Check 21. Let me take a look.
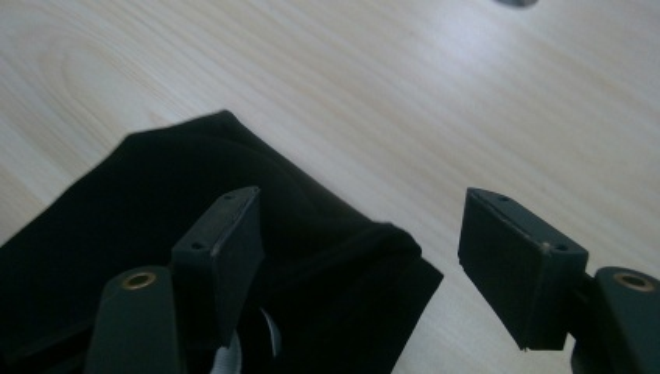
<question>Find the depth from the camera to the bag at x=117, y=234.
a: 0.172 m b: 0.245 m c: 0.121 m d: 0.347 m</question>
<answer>a</answer>
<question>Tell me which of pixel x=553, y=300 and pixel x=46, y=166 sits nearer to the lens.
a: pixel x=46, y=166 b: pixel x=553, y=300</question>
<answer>b</answer>
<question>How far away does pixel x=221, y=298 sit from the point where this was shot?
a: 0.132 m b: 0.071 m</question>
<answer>b</answer>
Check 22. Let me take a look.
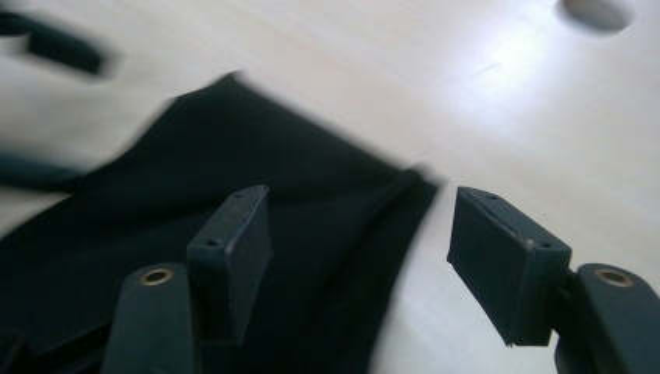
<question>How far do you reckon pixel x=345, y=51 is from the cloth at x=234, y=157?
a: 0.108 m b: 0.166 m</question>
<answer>a</answer>
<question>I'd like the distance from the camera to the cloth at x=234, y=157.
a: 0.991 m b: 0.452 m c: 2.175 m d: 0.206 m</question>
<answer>d</answer>
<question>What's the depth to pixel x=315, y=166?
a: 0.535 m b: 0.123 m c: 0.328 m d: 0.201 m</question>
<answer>d</answer>
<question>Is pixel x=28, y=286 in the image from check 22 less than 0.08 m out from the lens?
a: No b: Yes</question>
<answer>a</answer>
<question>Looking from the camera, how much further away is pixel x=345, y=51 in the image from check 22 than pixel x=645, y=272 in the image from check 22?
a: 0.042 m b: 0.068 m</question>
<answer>b</answer>
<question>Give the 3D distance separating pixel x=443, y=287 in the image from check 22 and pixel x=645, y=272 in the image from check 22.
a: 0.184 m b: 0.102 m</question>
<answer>b</answer>
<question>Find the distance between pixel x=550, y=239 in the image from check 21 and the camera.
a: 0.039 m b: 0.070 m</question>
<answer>b</answer>
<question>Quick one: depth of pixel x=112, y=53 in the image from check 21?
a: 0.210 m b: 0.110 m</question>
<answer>a</answer>
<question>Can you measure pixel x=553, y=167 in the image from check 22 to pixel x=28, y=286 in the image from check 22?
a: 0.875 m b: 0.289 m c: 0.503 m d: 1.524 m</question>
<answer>b</answer>
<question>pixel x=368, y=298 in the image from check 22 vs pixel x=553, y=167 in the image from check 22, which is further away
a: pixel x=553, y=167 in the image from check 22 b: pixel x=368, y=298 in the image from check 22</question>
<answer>a</answer>
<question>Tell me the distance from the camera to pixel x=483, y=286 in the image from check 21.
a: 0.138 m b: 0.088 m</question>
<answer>b</answer>
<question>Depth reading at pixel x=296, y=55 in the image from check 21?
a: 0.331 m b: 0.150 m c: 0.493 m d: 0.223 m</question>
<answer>d</answer>
